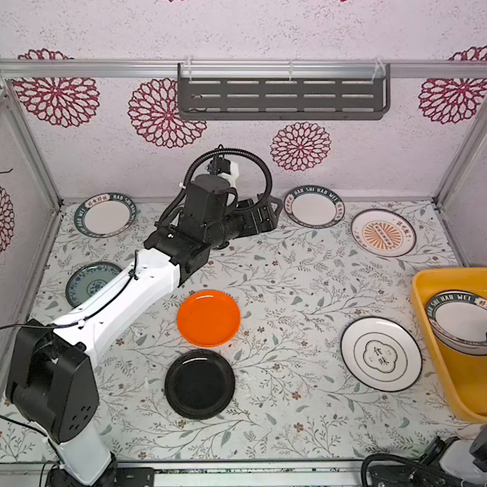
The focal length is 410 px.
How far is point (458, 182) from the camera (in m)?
1.21
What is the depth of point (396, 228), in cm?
117.2
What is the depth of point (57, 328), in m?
0.47
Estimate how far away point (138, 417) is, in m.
0.85
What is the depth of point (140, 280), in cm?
53.9
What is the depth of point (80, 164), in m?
1.18
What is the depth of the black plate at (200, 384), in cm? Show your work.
Edges: (164, 384), (235, 384)
Actual span ≈ 15.1 cm
Span in pixels = 235 − 164 = 71 px
Depth = focal length × actual span ÷ span in pixels = 410 × 15.1 ÷ 71 = 87.2 cm
